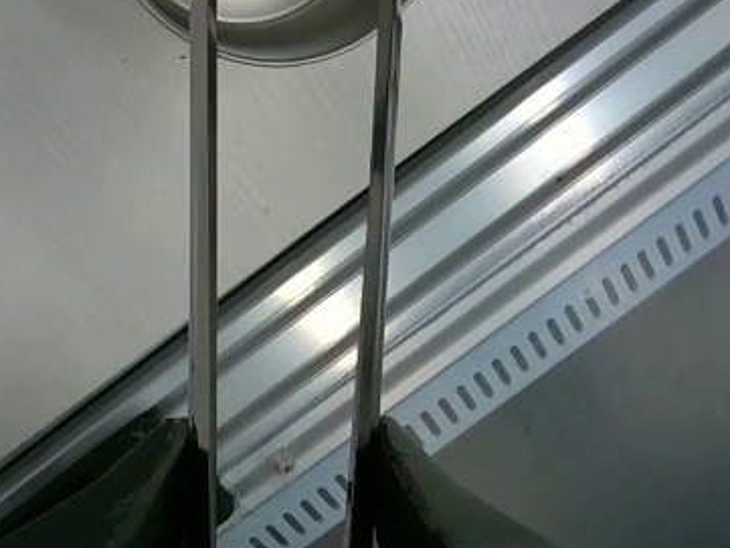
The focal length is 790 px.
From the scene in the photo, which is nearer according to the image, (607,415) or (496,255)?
(496,255)

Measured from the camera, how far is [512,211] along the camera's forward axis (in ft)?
1.238

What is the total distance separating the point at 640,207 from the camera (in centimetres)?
39.9

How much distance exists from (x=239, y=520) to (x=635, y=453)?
0.747 feet

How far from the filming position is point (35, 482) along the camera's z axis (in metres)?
0.344

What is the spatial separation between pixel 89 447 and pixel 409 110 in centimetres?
20.8

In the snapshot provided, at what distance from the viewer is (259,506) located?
38.8 centimetres

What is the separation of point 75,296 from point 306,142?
0.384 feet

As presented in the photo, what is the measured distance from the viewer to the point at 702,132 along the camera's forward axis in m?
0.395

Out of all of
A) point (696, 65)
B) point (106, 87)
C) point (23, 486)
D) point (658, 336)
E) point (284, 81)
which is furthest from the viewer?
point (658, 336)

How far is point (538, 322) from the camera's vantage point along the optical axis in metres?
0.403

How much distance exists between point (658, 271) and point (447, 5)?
0.177 m

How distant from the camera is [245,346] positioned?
1.174ft

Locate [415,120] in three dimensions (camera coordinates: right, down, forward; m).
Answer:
(0.021, -0.065, 0.348)

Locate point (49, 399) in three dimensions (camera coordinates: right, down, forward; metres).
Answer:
(-0.141, 0.056, 0.337)

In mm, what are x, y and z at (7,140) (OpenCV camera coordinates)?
(-138, -52, 295)

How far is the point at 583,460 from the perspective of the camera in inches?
17.63

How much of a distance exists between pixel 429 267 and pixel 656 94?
0.128m

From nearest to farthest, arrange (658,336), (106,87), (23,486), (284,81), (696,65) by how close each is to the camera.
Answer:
(106,87) < (284,81) < (23,486) < (696,65) < (658,336)

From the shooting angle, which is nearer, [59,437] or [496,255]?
[59,437]

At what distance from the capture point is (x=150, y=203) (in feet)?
1.056

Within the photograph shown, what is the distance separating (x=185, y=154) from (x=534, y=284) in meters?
0.180
